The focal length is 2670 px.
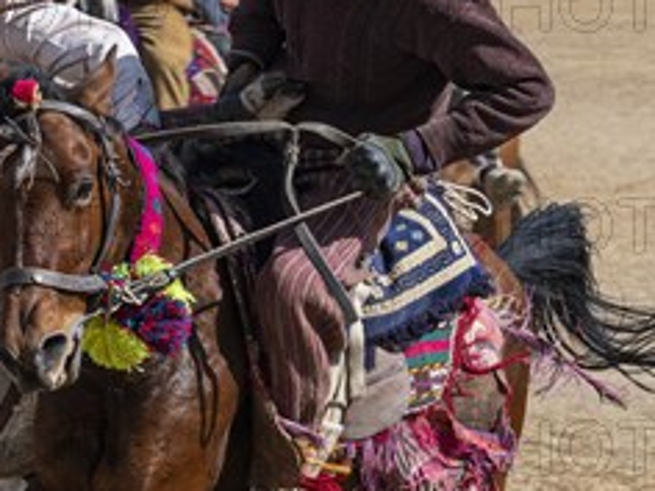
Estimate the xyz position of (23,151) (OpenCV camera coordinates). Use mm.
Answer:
(-629, -196, 5501)

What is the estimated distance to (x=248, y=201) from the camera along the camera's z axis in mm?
6422

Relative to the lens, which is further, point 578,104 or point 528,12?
point 528,12

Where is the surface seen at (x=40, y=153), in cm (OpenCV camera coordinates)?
(-60, -19, 551)

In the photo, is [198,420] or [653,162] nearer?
[198,420]

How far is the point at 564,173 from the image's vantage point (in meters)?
21.3

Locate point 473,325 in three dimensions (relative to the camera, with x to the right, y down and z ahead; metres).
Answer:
(0.37, 0.20, 6.79)

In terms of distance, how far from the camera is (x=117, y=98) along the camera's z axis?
6763mm

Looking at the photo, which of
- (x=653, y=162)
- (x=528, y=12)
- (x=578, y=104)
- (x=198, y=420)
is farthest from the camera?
(x=528, y=12)

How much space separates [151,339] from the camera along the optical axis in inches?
225

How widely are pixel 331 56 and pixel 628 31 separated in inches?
1198

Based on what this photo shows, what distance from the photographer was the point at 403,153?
603 cm

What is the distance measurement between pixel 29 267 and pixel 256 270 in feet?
2.88

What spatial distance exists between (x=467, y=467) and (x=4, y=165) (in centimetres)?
180

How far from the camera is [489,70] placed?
614 centimetres

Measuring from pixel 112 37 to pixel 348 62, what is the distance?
928 mm

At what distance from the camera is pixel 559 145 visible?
23.3m

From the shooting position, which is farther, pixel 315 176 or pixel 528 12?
pixel 528 12

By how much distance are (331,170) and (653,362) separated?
1471mm

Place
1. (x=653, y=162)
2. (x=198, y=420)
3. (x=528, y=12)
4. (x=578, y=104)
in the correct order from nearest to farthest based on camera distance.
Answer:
(x=198, y=420) < (x=653, y=162) < (x=578, y=104) < (x=528, y=12)

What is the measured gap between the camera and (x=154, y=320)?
5716 mm

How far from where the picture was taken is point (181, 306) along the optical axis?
578cm

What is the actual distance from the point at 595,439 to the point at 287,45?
5.73 metres
